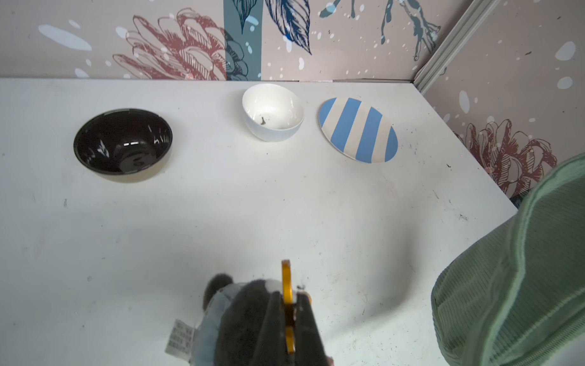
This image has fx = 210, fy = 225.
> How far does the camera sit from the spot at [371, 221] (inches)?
15.6in, roughly.
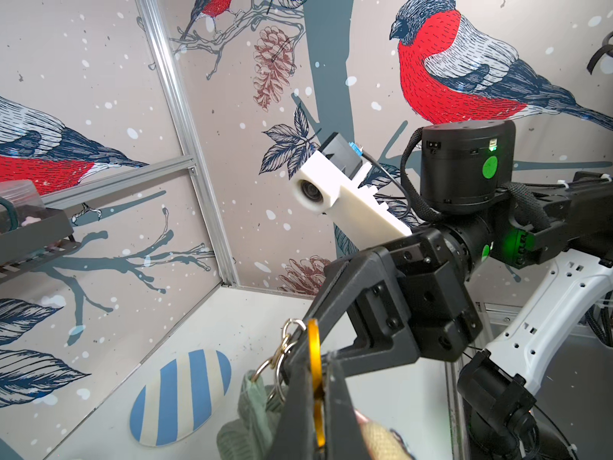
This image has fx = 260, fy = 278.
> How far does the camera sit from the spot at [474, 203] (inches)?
7.5in, roughly.
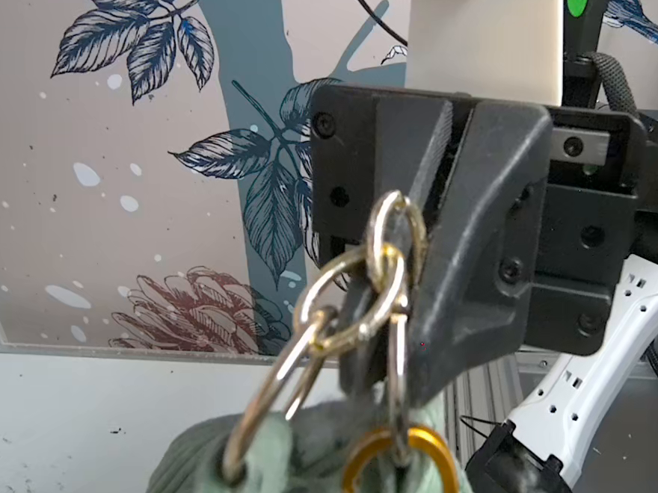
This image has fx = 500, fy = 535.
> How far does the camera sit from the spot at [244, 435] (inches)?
3.2in, roughly.
